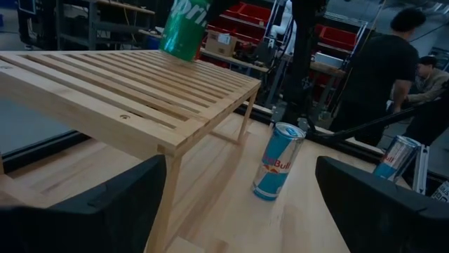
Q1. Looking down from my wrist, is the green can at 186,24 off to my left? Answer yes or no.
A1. yes

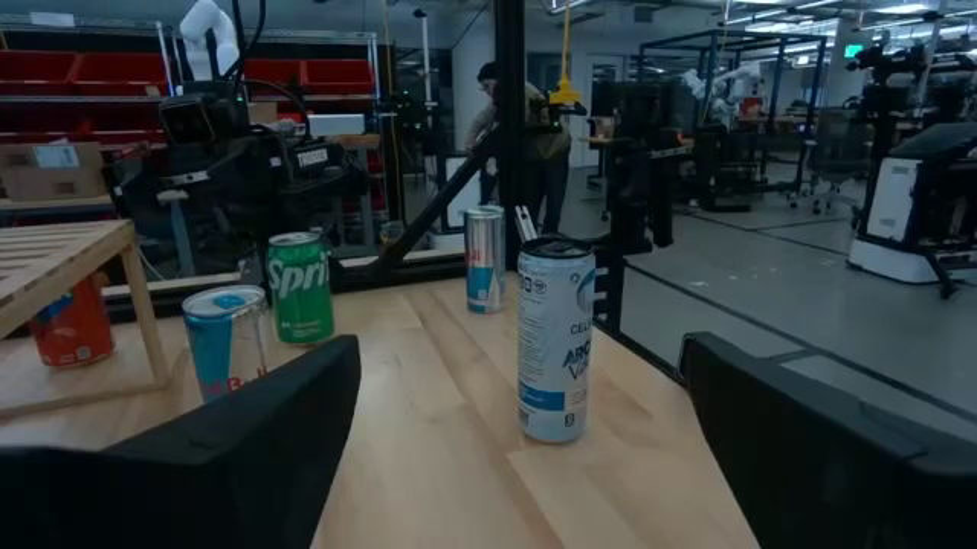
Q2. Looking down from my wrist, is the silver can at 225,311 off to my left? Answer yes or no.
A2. yes

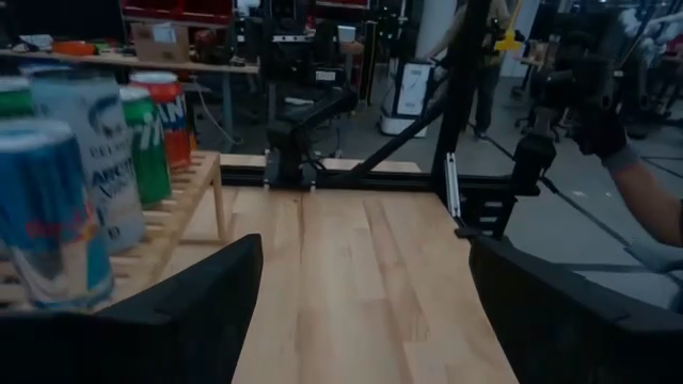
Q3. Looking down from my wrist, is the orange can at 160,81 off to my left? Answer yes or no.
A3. yes

